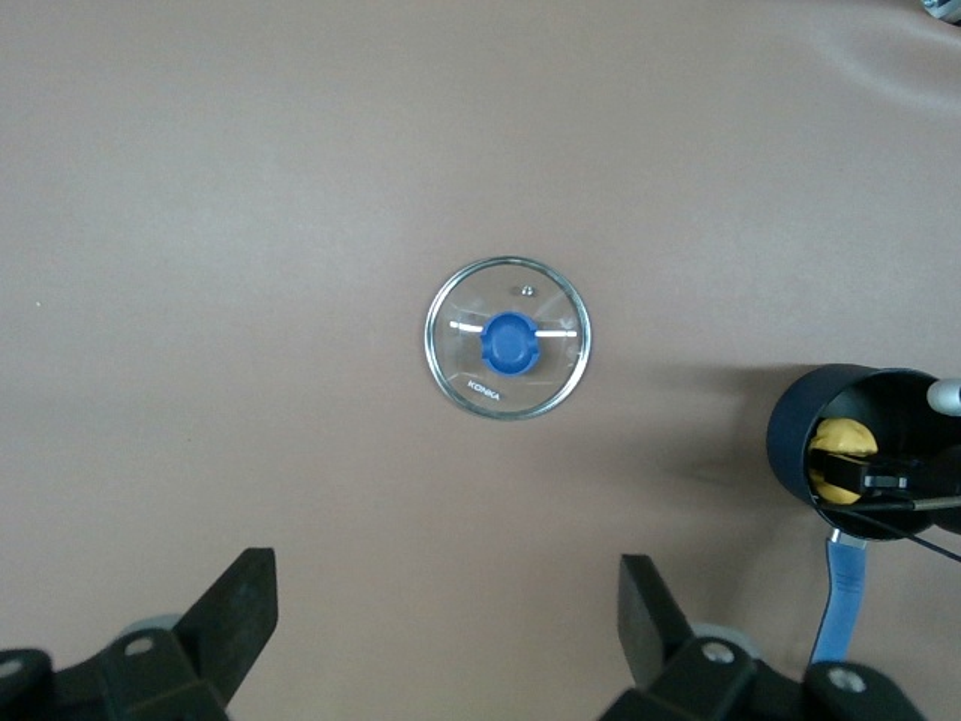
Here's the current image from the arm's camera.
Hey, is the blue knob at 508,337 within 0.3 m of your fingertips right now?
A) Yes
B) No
B
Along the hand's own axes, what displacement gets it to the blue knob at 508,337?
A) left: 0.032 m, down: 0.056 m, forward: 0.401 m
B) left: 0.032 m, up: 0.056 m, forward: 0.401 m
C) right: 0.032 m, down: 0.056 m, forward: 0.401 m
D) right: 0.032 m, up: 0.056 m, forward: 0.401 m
D
